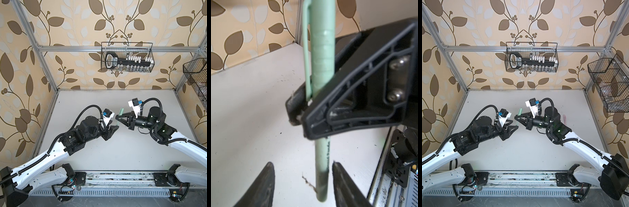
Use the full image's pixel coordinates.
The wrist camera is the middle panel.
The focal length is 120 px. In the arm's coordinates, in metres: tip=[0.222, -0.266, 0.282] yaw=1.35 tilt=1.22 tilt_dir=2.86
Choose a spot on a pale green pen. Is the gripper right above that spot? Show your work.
Pale green pen: pixel (321, 169)
Going straight down, the gripper lands at: (304, 168)
Gap right in the image ≈ 0.010 m
Gap up in the image ≈ -0.004 m
Image right, in the arm's axes = (cos(yaw), sin(yaw)) = (cos(1.35), sin(1.35)) = (0.219, 0.976)
Image up, in the arm's axes = (-sin(yaw), cos(yaw)) = (-0.976, 0.219)
Move = gap right × image right + gap up × image up = 0.010 × (0.219, 0.976) + (-0.004) × (-0.976, 0.219) = (0.006, 0.009) m
Target = tip + move = (0.222, -0.266) + (0.006, 0.009) = (0.228, -0.257) m
Length of the move = √(0.006² + 0.009²) = 0.011 m
Lined up (within 0.02 m)? 0.011 < 0.02, so yes
